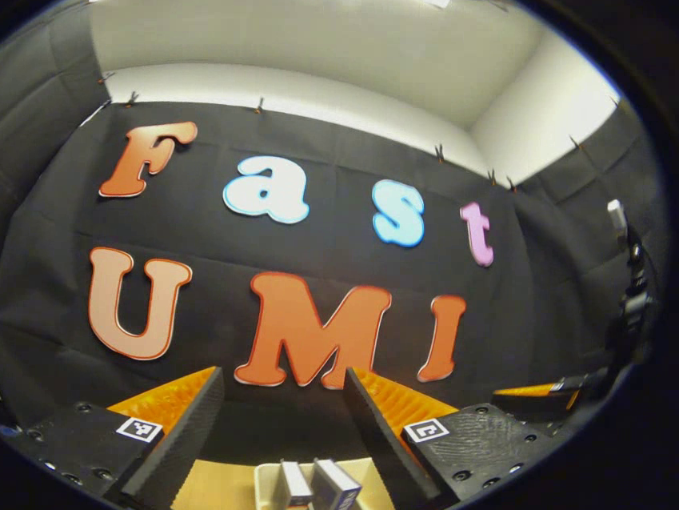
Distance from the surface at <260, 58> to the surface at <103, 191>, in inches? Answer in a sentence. They're about 58.5 inches apart.
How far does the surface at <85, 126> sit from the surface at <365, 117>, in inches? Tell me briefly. Approximately 55.4 inches.
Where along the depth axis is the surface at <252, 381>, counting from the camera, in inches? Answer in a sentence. That's 21.5 inches.
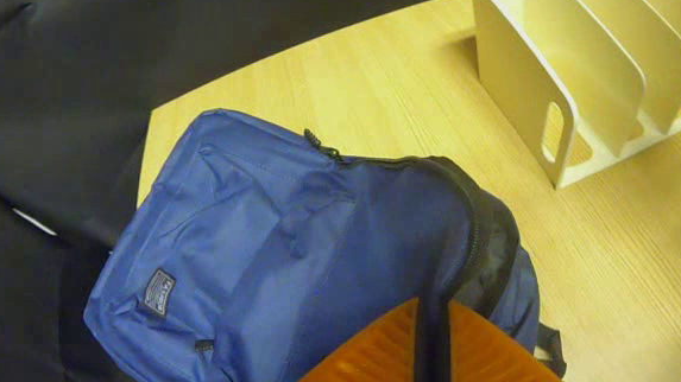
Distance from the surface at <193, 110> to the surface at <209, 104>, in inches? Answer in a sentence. They're about 1.5 inches apart.
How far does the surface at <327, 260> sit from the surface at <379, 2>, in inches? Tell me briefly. Approximately 20.8 inches.
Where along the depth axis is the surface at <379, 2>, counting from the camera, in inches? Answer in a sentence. That's 23.6 inches.
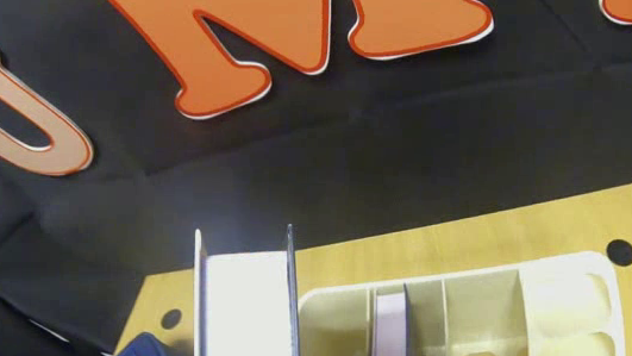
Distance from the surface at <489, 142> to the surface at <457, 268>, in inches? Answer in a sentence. They're about 9.5 inches apart.
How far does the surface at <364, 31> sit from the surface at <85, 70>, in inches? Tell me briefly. Approximately 12.6 inches.
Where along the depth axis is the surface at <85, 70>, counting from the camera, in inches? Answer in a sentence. That's 15.2 inches.
